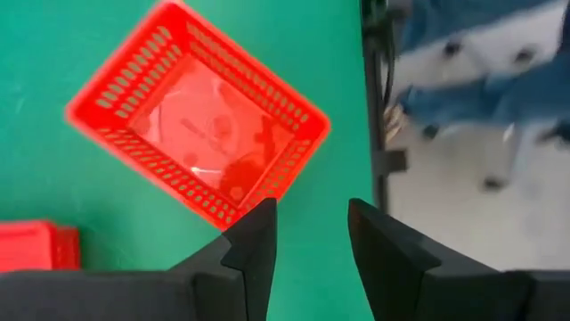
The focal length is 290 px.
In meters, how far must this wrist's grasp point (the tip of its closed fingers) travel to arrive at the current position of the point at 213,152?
0.188

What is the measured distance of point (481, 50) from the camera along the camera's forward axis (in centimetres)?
110.3

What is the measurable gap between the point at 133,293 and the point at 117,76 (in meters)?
0.227

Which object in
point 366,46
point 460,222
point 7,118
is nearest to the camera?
point 7,118

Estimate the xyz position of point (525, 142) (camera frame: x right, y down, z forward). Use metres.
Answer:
(0.974, -0.085, 1.168)

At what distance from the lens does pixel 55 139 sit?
0.249 m

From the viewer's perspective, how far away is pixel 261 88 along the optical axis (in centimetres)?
25.2

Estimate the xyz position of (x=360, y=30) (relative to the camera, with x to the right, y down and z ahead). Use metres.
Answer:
(0.079, -0.144, 0.312)

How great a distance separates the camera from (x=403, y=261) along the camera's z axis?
0.065m

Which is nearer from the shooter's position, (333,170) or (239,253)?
(239,253)

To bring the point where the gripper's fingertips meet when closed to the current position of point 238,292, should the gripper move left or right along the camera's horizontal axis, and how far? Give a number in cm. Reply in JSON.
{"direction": "left", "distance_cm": 2.0}

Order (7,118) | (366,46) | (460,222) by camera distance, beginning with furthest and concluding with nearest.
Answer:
(460,222) → (366,46) → (7,118)

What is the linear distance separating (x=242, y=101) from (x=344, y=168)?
0.410 feet

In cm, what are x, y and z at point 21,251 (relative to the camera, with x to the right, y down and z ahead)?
(-21.0, 7.0, 22.6)

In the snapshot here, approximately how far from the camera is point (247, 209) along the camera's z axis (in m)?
0.269

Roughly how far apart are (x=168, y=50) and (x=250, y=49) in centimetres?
7.8

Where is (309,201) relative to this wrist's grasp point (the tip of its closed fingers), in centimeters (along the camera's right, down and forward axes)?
(1.2, 2.0, 18.5)

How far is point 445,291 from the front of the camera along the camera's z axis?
5.1cm

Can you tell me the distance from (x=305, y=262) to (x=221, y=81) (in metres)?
0.198

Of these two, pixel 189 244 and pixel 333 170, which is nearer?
pixel 189 244

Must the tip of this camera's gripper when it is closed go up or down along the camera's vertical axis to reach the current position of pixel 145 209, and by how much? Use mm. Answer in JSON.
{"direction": "down", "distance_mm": 24}

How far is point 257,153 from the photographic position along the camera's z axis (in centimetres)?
28.5

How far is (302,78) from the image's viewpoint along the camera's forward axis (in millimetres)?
297

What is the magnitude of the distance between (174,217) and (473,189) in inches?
47.40

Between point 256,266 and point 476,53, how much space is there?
1.341m

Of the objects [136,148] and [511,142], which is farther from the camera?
[511,142]

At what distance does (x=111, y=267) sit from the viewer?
25.5 centimetres
